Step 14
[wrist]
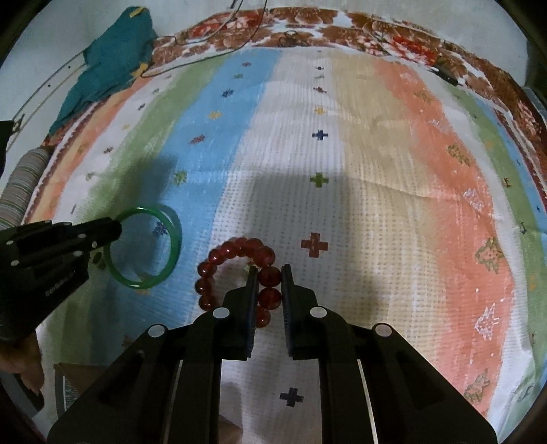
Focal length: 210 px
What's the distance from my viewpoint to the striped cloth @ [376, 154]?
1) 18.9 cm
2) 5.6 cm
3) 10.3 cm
1) 18.9 cm
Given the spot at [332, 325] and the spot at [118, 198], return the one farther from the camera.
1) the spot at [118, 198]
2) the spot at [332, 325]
1) the spot at [118, 198]
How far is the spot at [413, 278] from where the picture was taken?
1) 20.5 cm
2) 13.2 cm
2) 13.2 cm
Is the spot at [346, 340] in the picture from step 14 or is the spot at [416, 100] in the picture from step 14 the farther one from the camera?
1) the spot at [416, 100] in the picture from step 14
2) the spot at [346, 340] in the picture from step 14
1) the spot at [416, 100] in the picture from step 14
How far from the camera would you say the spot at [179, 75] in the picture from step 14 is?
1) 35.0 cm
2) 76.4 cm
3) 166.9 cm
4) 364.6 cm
1) 35.0 cm
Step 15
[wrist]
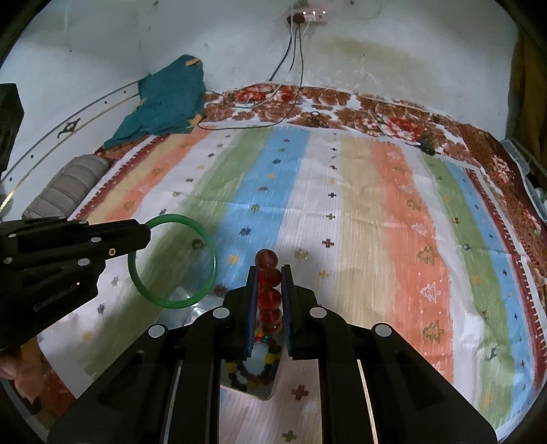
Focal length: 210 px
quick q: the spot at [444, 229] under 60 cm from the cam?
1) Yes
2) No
1) Yes
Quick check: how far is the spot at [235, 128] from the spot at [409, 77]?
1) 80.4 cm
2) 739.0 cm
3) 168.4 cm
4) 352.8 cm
1) 80.4 cm
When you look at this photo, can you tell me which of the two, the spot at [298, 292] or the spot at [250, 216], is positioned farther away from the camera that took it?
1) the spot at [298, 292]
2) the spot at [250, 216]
2) the spot at [250, 216]
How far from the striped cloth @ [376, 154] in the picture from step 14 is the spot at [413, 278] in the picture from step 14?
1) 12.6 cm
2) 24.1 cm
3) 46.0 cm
1) 12.6 cm
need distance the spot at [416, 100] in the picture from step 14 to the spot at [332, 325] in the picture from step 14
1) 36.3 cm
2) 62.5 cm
1) 36.3 cm
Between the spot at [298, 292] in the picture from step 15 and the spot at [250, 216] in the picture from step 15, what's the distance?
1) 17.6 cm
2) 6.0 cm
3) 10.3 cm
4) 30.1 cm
4) 30.1 cm
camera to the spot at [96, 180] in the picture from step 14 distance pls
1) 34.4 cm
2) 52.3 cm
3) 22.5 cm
3) 22.5 cm
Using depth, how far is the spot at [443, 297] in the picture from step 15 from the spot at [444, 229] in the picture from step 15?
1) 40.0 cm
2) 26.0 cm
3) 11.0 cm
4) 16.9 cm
4) 16.9 cm
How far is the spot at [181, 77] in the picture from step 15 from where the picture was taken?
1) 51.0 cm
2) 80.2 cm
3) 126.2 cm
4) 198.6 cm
2) 80.2 cm
